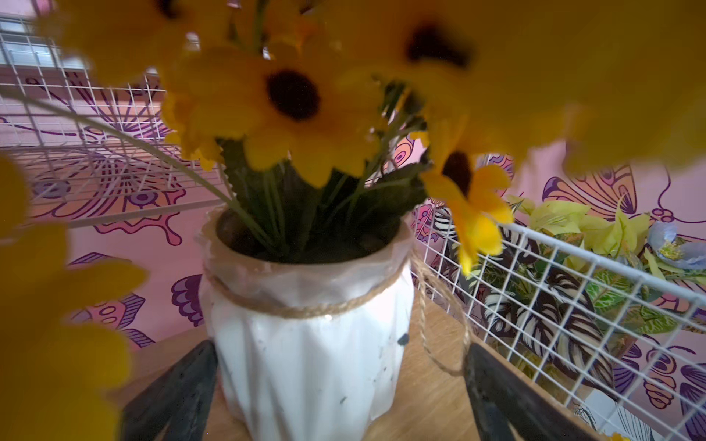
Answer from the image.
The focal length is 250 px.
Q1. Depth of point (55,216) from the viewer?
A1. About 9.9 inches.

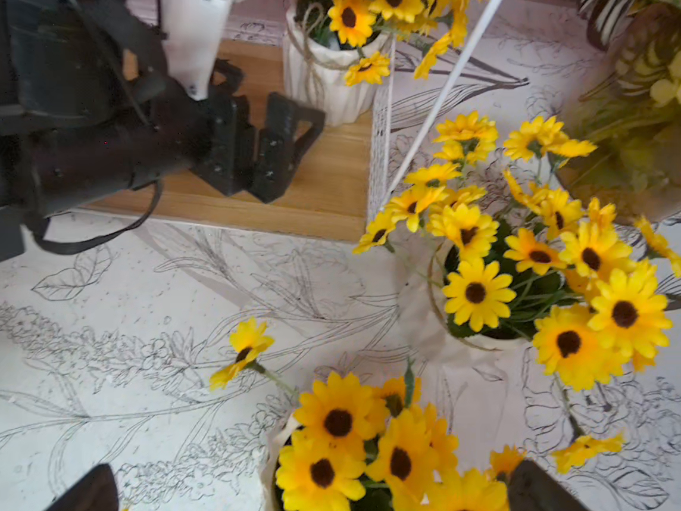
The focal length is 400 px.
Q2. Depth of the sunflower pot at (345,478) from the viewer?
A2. About 7.1 inches.

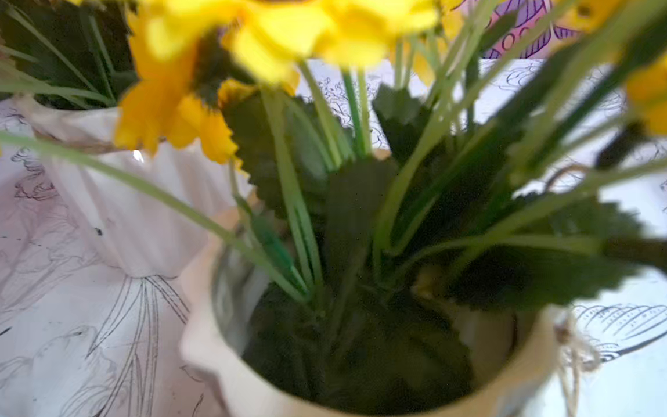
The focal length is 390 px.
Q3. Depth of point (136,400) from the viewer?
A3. About 6.0 inches.

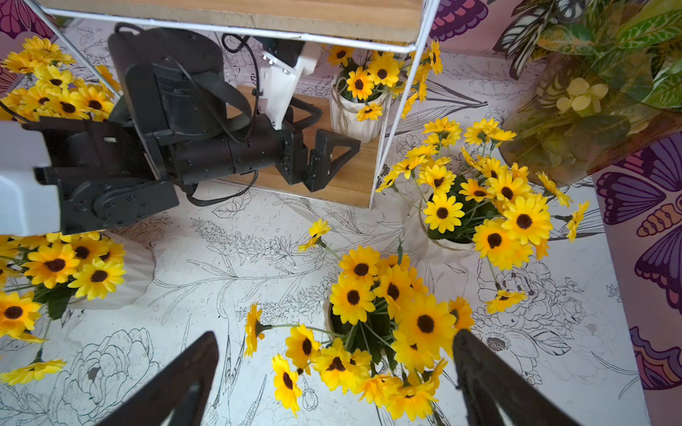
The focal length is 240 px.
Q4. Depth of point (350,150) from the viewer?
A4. About 12.0 inches.

